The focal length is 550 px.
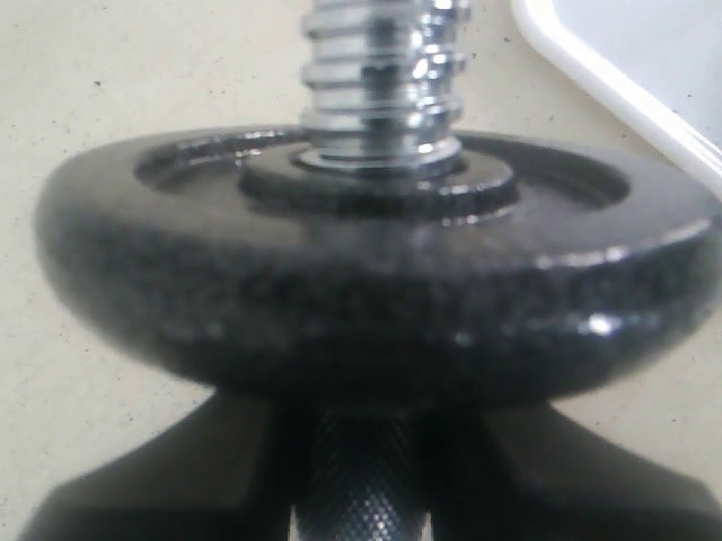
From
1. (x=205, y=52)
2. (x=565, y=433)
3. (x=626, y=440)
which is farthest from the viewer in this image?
(x=205, y=52)

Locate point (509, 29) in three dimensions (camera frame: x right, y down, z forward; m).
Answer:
(0.062, -0.088, 0.229)

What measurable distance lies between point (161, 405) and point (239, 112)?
118 mm

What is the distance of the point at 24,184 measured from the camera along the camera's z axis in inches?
9.05

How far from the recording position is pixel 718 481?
0.190m

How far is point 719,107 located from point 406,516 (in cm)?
20.9

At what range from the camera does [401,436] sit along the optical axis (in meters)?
0.093

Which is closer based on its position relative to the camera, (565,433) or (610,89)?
(565,433)

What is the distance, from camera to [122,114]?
233mm

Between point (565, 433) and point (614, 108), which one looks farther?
point (614, 108)

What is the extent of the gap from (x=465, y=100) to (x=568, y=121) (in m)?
0.041

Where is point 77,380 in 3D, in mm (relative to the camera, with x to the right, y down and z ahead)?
(-106, 51, 211)

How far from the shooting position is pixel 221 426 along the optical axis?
7.9 centimetres

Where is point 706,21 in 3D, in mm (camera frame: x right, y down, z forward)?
(141, -91, 227)

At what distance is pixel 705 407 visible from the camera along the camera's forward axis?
0.195m

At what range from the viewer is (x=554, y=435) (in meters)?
0.075

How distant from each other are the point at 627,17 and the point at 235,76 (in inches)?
6.41

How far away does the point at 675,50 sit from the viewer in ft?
0.740

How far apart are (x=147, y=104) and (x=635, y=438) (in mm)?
226

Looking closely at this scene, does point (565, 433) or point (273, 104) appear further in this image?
point (273, 104)

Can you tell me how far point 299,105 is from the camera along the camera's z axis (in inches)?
8.92

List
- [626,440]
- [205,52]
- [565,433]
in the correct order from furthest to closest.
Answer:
[205,52], [626,440], [565,433]

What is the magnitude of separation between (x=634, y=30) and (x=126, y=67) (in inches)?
8.28
